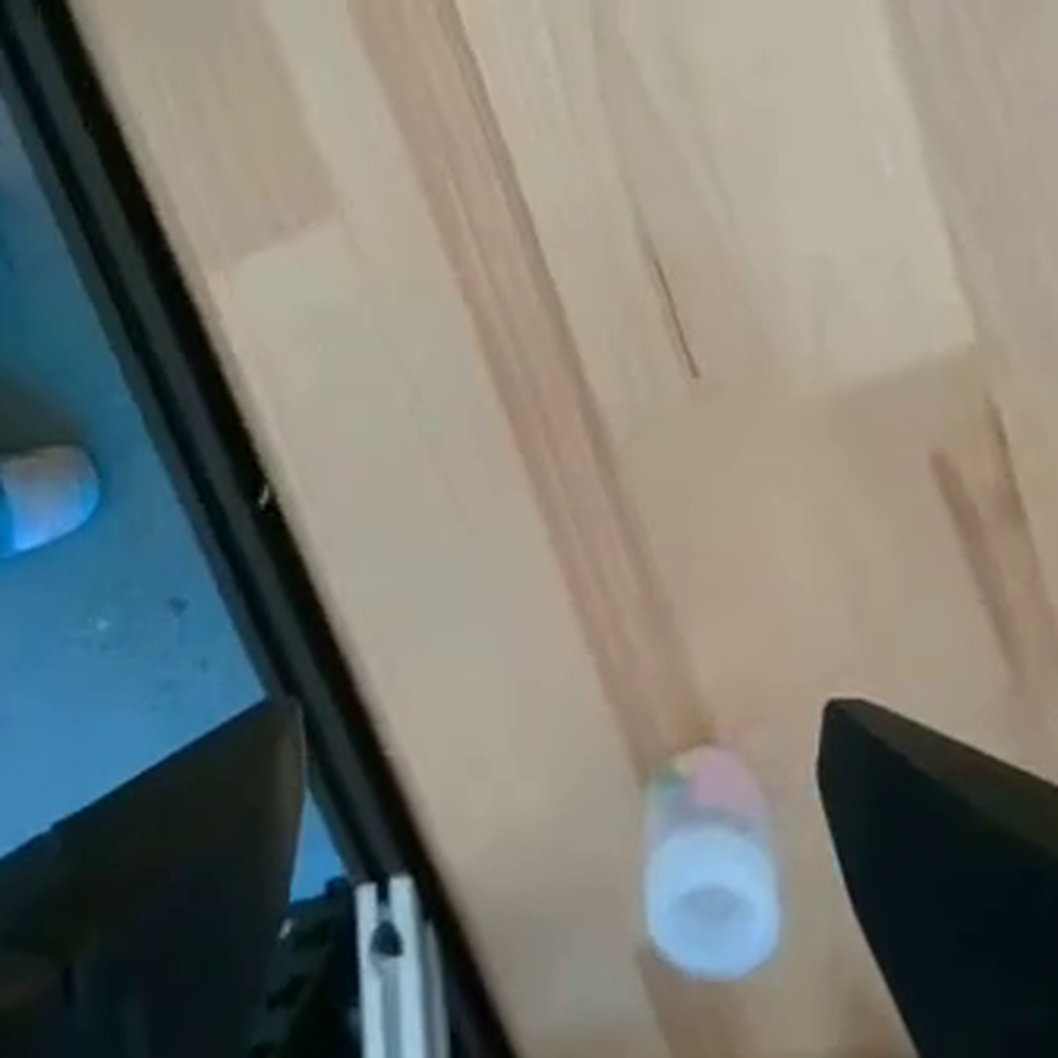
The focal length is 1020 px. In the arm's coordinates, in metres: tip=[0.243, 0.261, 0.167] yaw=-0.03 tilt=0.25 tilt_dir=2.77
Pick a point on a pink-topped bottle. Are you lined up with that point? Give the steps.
Pink-topped bottle: pixel (706, 867)
Spot straight below the gripper: (671, 455)
Gap right in the picture: about 0.017 m
Gap up in the picture: about -0.090 m
Picture right, in the arm's axes = (cos(yaw), sin(yaw)) = (cos(-0.03), sin(-0.03)) = (1.000, -0.030)
Picture up, in the arm's axes = (-sin(yaw), cos(yaw)) = (0.030, 1.000)
Move = gap right * picture right + gap up * picture up = 0.017 * (1.000, -0.030) + (-0.090) * (0.030, 1.000) = (0.014, -0.091) m
Target = tip + move = (0.243, 0.261) + (0.014, -0.091) = (0.257, 0.170) m
Length of the move = sqrt(0.014^2 + (-0.091)^2) = 0.092 m
Lined up (within 0.02 m)? 0.092 >= 0.02, so no
